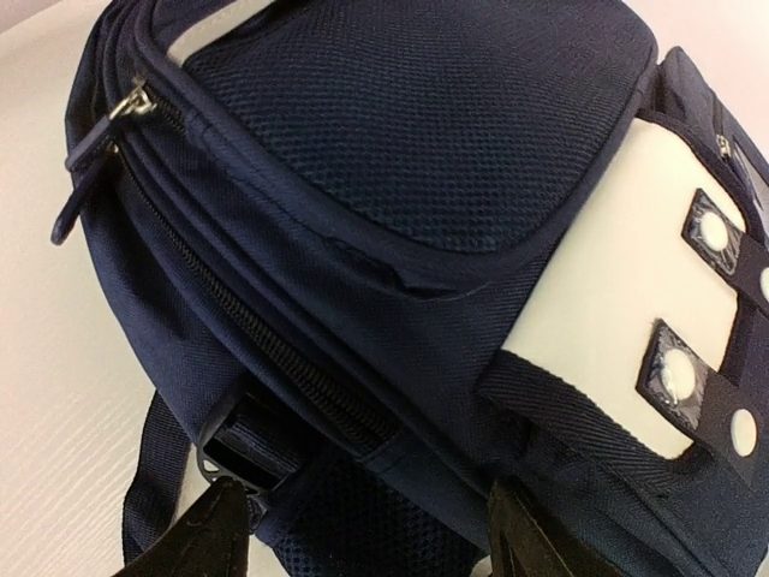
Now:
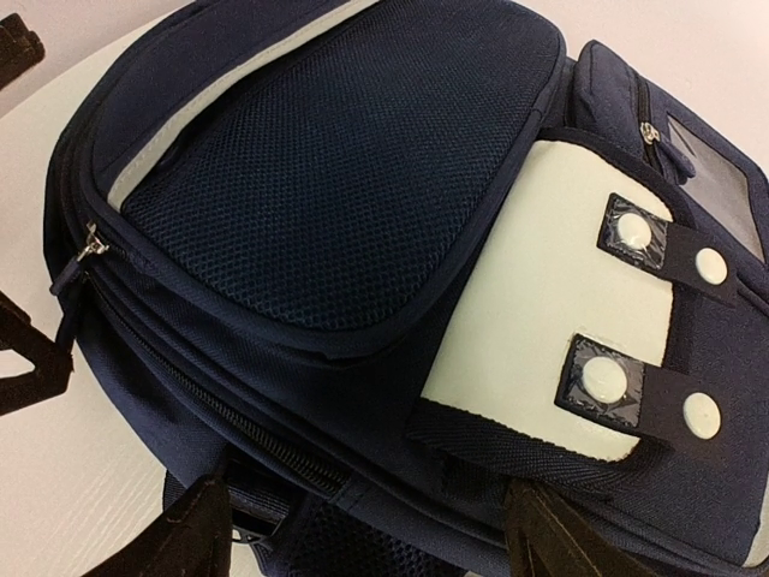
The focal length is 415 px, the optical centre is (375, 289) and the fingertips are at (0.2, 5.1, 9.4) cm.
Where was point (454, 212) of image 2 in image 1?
[575, 158]
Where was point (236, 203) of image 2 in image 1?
[337, 84]
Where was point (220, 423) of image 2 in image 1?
[243, 344]
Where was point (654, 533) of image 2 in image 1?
[690, 537]
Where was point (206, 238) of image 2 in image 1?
[294, 113]
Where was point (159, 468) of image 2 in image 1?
[147, 389]
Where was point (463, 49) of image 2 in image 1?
[564, 14]
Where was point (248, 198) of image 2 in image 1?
[351, 83]
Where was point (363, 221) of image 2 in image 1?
[482, 141]
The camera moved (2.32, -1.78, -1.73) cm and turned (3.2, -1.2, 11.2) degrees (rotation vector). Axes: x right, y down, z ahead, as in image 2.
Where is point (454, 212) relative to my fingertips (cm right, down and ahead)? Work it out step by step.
Same point in image 1: (575, 158)
Lens distortion: too large to triangulate
Depth by eye ≈ 11.6 cm
Right of the camera = (x - centre x) * depth / focal length = (454 - 375) * 11.6 / 415 = 2.2 cm
Down from the camera = (y - centre y) * depth / focal length = (212 - 289) * 11.6 / 415 = -2.2 cm
From the fingertips = (right, down, depth) - fingertips = (2.2, -2.2, 11.6) - (0.2, 5.1, 9.4) = (2.0, -7.3, 2.2) cm
Between the fingers? no
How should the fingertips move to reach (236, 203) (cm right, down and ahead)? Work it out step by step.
Same point in image 1: (337, 84)
Lens distortion: too large to triangulate
Depth by eye ≈ 11.1 cm
Right of the camera ≈ -3.9 cm
Down from the camera ≈ -2.4 cm
From the fingertips = (right, down, depth) - fingertips = (-3.9, -2.4, 11.1) - (0.2, 5.1, 9.4) = (-4.1, -7.5, 1.7) cm
Between the fingers? no
